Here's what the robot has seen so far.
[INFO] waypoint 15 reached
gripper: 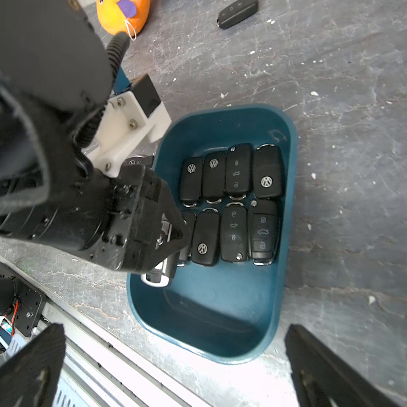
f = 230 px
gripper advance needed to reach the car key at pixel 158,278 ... 104 millimeters
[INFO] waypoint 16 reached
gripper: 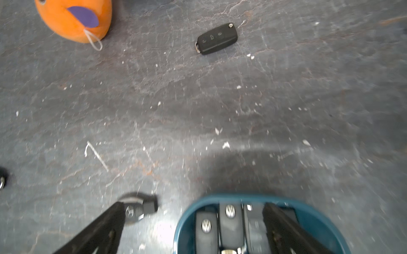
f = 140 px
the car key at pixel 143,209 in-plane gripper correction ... left 81 millimeters, down 114 millimeters
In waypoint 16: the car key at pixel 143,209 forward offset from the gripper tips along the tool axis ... 79 millimeters
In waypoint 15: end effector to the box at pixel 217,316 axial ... 122 millimeters
